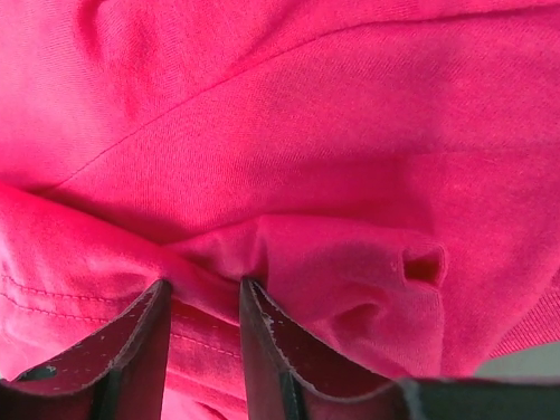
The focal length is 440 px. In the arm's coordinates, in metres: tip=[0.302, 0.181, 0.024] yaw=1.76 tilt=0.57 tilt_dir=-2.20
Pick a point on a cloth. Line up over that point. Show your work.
Cloth: at (339, 131)
Where the gripper would land: (204, 288)
Error right in the image ~ 0.038 m
Error up in the image ~ 0.059 m
Image right, in the arm's axes = (cos(yaw), sin(yaw)) = (cos(1.76), sin(1.76)) = (-0.188, 0.982)
Image up, in the arm's axes = (-sin(yaw), cos(yaw)) = (-0.982, -0.188)
Move = error right * image right + error up * image up = 0.038 * (-0.188, 0.982) + 0.059 * (-0.982, -0.188) = (-0.065, 0.026) m
Goal = tip + move = (0.302, 0.181) + (-0.065, 0.026) = (0.237, 0.207) m
Length of the move = sqrt((-0.065)**2 + 0.026**2) = 0.070 m
Lined up before moving (within 0.02 m)? 0.070 >= 0.02, so no
